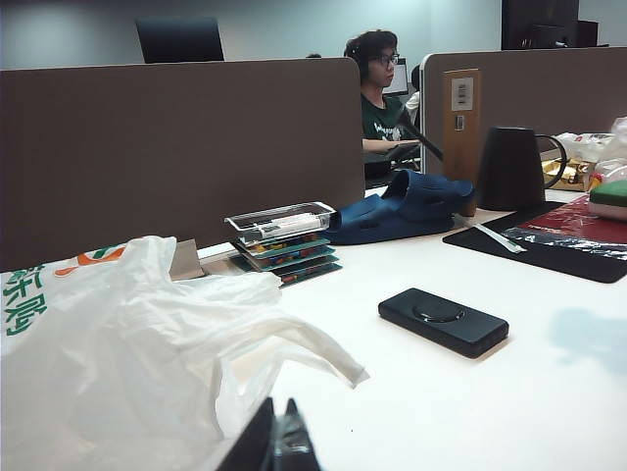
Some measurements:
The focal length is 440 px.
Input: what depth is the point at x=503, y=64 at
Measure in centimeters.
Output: 112.7 cm from the camera.
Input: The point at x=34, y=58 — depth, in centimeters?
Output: The camera is 444.9 cm from the point at x=34, y=58.
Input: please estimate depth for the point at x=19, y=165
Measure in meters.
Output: That's 0.641 m.
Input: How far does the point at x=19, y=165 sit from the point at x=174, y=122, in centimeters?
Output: Around 23.5 cm, point to point.
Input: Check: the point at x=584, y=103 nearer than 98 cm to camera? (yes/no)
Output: No
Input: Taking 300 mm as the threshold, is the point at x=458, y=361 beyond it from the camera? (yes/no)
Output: Yes
